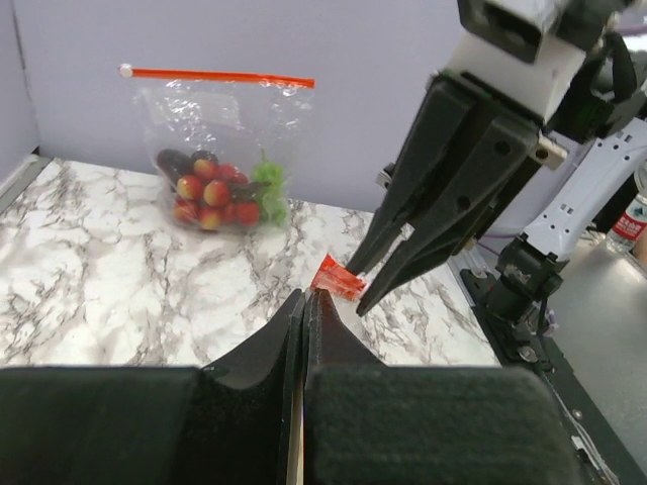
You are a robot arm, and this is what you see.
If I'm looking through this camera, how far away is the spot at (611,297)?
A. 46.3 cm
B. 80.5 cm
C. 140.1 cm
B
Check which of the spot at (319,29) and the spot at (15,307) is farther from the camera.
A. the spot at (319,29)
B. the spot at (15,307)
A
Guess how far the spot at (36,277) is from the lens.
A. 31.7 cm
B. 47.1 cm
B
In the actual world, the spot at (319,29) is how far from the spot at (78,452)?
A. 70.7 cm
B. 40.7 cm
A
Work out how much farther the spot at (392,344) lies from the camera than the spot at (78,452) does.
A. 51.6 cm
B. 24.2 cm
C. 5.3 cm
D. 11.4 cm
A
Say the depth of the spot at (340,293).
A. 33.0 cm
B. 21.5 cm
B
